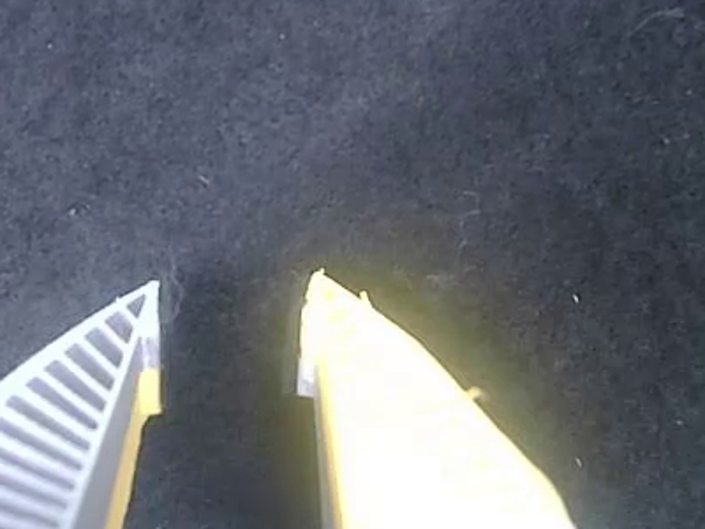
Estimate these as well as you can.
### Which is nearer to the camera, would you say: the point at (601, 484) or the point at (27, 52)?
the point at (27, 52)

### From this vantage point, how far off is the point at (155, 111)? No need to be exact. Write numbers in words.
twelve centimetres

### From the camera, how far is the point at (508, 163)? No need to be exact. Write numbers in words.
fourteen centimetres

### How distant is the point at (631, 238) from the point at (155, 111)? No need to be exact. Write numbers in words.
eight centimetres

